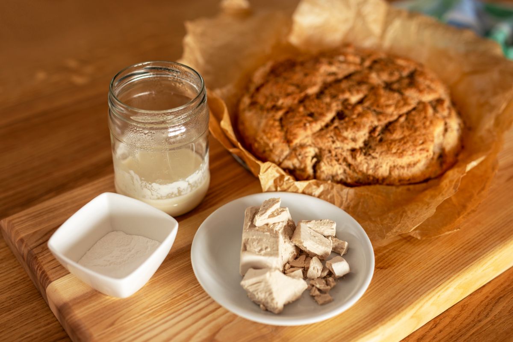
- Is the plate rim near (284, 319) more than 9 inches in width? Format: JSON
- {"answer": false}
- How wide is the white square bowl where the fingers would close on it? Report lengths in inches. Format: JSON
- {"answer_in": 3.2}
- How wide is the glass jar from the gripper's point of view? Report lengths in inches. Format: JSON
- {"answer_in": 3.1}
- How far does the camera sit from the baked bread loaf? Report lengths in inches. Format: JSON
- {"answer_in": 25.6}
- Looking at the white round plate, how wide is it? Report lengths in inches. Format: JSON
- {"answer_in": 5.5}
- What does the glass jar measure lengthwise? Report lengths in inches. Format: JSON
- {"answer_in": 5.0}
